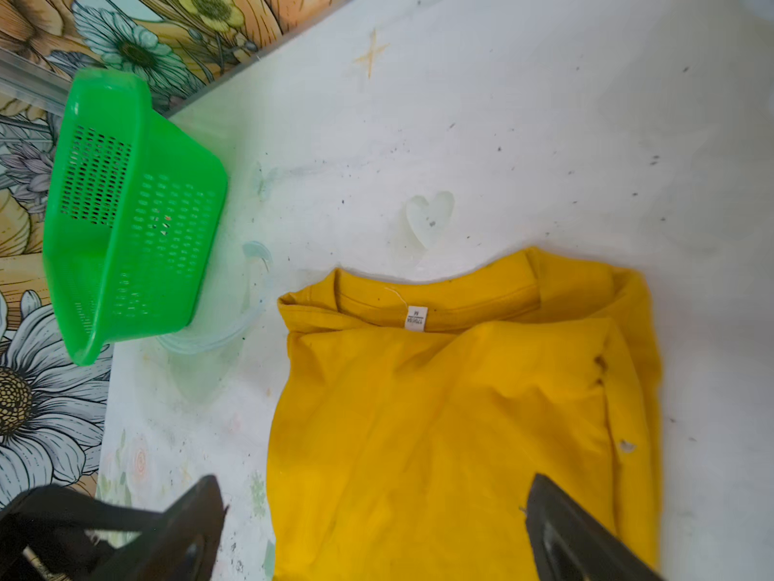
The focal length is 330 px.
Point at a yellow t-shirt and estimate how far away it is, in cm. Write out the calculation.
Position in the image: (419, 424)
Endpoints: (275, 414), (659, 414)
Apparent size = 659 - 275 = 384 px
Real size ≈ 21.3 cm
Distance from the camera = focal length × real size / apparent size = 330 × 21.3 / 384 = 18.3 cm
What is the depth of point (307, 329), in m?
0.240
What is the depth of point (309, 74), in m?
0.289
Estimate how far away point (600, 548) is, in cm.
6.5
